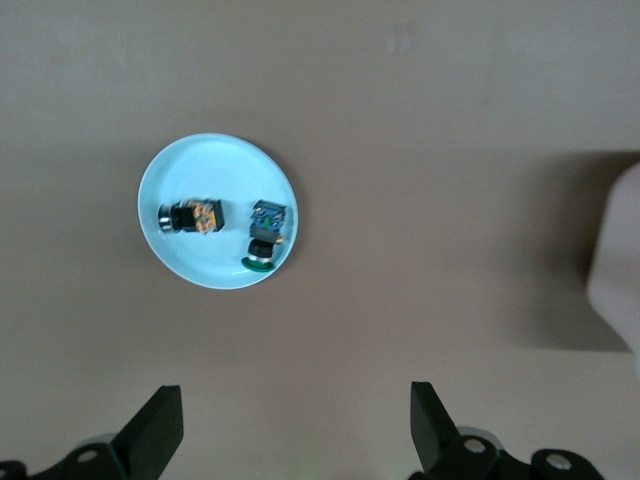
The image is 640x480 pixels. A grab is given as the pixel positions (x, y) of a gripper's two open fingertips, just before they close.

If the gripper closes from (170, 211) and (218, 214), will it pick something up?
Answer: No

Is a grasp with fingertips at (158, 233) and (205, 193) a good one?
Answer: No

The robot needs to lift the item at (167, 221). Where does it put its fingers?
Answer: [[191, 189], [197, 236]]

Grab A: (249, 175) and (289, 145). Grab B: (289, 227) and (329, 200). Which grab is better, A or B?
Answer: A

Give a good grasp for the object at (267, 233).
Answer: [[241, 237], [278, 276]]

